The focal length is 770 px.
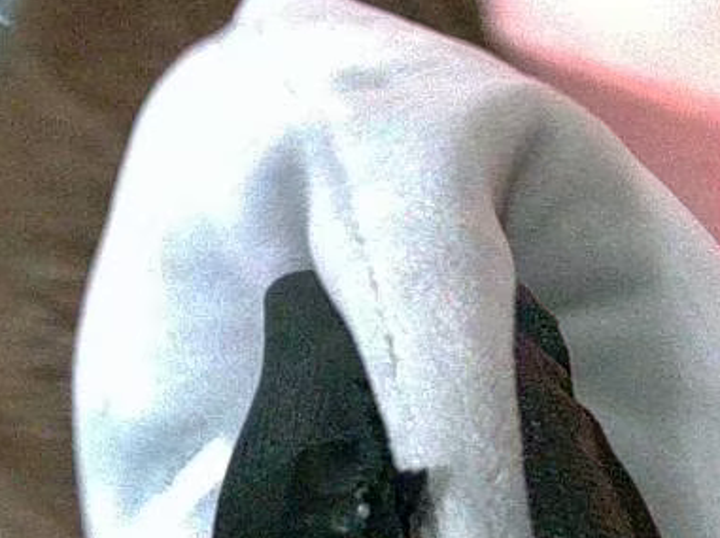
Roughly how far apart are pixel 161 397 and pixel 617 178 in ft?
0.238

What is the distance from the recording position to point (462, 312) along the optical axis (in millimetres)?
63

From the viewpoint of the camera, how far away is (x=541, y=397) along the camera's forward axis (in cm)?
6.4

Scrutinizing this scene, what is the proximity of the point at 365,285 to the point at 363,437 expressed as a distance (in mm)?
13

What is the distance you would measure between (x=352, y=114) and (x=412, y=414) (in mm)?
41

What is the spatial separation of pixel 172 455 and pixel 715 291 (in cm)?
8.1

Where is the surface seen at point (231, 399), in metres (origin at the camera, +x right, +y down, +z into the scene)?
(-0.018, 0.018, 0.108)

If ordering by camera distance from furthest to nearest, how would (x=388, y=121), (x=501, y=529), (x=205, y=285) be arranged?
(x=205, y=285)
(x=388, y=121)
(x=501, y=529)

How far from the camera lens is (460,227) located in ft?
0.221

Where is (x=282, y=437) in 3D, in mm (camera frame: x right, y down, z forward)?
(-6, 14, 64)

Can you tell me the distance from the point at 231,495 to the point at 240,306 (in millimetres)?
43

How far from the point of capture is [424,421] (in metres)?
0.061

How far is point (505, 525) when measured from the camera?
0.191 feet

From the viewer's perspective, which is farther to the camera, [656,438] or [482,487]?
[656,438]

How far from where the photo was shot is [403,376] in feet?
0.204

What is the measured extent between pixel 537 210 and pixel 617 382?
0.084ft

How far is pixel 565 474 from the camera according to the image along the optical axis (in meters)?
0.061

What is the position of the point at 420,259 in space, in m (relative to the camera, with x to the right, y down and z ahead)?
(0.005, -0.001, 0.065)

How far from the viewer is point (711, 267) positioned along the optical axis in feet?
0.369

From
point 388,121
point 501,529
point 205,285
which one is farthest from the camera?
point 205,285

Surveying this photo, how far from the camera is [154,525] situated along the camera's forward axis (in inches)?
4.44

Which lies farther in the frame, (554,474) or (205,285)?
(205,285)

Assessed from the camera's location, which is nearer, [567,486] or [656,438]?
[567,486]
